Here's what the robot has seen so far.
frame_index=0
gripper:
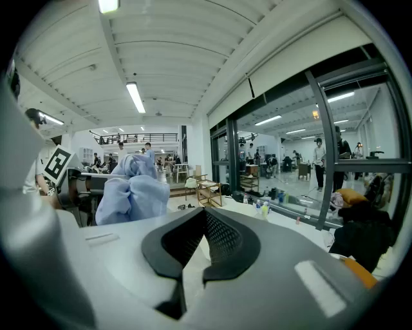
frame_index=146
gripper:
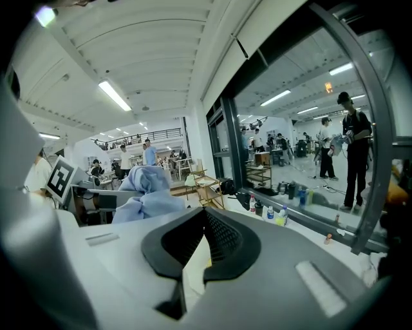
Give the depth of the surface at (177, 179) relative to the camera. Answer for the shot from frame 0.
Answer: 3.77 m
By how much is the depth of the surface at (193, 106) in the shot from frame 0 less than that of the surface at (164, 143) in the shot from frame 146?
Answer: 1.49 m
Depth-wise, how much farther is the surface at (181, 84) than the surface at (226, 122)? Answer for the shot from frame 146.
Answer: 0.41 m
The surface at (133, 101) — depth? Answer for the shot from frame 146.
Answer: 2.02 m
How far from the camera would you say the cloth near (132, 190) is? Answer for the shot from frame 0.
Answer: 0.14 m
